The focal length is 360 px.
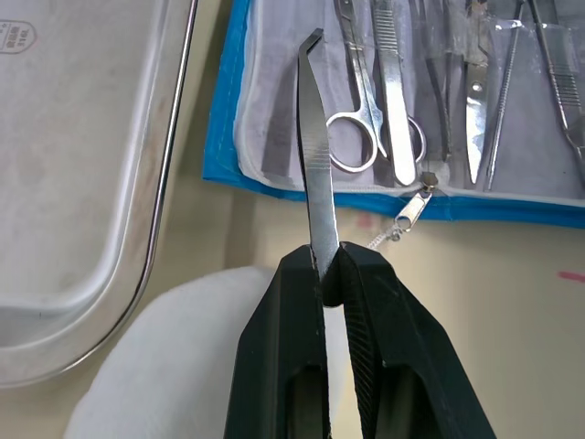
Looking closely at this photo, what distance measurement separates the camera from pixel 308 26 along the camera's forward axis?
16.1cm

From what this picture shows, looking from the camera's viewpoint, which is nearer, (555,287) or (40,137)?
(555,287)

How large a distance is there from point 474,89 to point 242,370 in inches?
6.02

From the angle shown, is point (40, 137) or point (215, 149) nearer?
point (215, 149)

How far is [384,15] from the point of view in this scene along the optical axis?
0.17 m

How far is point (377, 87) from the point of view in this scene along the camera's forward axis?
0.15m

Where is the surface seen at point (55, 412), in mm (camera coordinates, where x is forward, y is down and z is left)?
(130, 71, 88)

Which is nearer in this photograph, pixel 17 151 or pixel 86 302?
pixel 86 302

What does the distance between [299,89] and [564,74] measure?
12.3 centimetres

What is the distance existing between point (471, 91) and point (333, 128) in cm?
6.4

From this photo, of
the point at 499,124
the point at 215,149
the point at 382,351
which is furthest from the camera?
the point at 499,124

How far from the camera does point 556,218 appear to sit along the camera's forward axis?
13.6 centimetres

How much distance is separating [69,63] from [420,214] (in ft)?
0.59

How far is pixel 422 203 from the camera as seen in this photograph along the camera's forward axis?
0.14 m

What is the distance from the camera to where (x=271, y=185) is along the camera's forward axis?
13.4 centimetres

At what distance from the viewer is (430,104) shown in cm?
15.3

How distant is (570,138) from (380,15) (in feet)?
0.32

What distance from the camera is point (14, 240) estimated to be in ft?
0.50

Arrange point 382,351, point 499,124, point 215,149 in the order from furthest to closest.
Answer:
1. point 499,124
2. point 215,149
3. point 382,351

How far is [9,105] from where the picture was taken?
0.17 m

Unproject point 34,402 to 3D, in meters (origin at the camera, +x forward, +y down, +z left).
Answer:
(0.131, 0.068, 0.096)

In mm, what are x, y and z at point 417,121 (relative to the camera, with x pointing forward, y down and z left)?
(152, -41, -52)

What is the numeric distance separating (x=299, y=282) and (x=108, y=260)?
0.10 m
